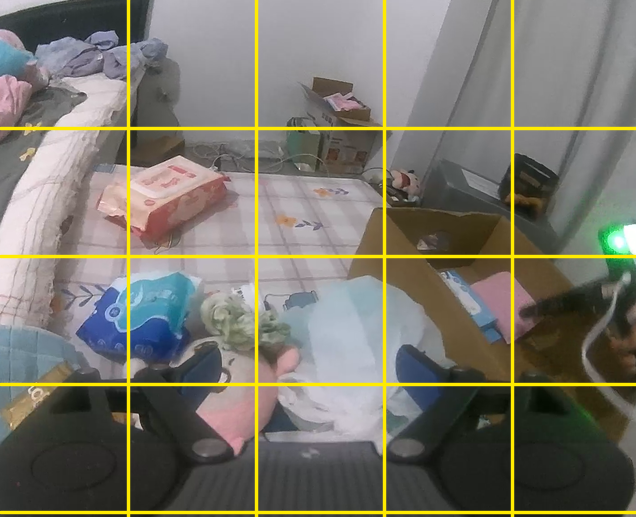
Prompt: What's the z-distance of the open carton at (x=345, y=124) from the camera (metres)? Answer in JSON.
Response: {"estimate_m": 1.67}

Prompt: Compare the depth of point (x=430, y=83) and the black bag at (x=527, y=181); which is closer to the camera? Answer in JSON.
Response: {"estimate": "black bag at (x=527, y=181)"}

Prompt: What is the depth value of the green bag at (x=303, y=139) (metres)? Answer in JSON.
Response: {"estimate_m": 1.74}

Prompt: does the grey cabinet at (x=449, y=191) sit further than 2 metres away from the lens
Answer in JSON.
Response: {"estimate": false}

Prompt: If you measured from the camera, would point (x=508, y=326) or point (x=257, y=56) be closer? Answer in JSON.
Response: {"estimate": "point (x=508, y=326)"}

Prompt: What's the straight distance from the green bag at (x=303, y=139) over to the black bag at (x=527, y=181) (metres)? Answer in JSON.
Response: {"estimate_m": 1.16}

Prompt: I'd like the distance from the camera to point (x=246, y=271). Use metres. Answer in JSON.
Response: {"estimate_m": 0.42}

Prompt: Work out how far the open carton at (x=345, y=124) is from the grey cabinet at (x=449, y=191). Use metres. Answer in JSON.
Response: {"estimate_m": 0.80}

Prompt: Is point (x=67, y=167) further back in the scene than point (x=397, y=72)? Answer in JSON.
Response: {"estimate": false}

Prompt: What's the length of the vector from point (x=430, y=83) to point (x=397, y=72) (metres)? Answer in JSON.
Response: {"estimate_m": 0.21}

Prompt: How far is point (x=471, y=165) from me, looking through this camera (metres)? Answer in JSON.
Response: {"estimate_m": 1.57}

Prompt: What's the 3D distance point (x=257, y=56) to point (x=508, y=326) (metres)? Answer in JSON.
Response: {"estimate_m": 1.81}

